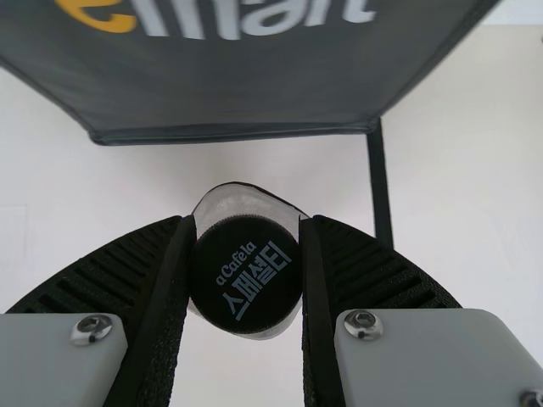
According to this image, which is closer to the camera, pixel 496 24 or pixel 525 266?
pixel 525 266

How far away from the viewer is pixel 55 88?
23.5 cm

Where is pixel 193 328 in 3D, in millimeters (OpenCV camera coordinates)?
(-75, 119, 316)

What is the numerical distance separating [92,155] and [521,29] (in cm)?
51.2

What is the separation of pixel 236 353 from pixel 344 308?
274 millimetres

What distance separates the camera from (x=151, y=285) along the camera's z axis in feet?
0.269

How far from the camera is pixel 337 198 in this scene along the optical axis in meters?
0.347

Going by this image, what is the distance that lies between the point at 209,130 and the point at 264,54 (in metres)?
0.138

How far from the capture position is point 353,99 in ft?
0.925

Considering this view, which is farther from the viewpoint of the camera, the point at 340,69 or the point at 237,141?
the point at 237,141

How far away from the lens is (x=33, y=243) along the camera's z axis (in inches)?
12.50

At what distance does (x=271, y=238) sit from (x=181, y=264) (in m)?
0.028

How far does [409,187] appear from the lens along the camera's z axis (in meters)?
0.355

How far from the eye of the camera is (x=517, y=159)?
37.0 cm

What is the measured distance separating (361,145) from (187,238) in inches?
11.38

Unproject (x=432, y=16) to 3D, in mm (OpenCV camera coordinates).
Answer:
(86, -101, 178)

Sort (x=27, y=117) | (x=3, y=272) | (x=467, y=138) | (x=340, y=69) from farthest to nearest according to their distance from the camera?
(x=467, y=138)
(x=27, y=117)
(x=3, y=272)
(x=340, y=69)

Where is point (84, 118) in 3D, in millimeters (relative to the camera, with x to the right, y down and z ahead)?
(-165, -75, 290)

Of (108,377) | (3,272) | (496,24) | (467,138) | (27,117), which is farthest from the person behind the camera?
(496,24)

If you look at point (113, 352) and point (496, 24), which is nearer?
point (113, 352)

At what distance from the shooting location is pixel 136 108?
0.264 metres

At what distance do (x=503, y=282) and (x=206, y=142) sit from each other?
1.127ft

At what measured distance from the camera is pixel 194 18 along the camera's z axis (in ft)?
0.498
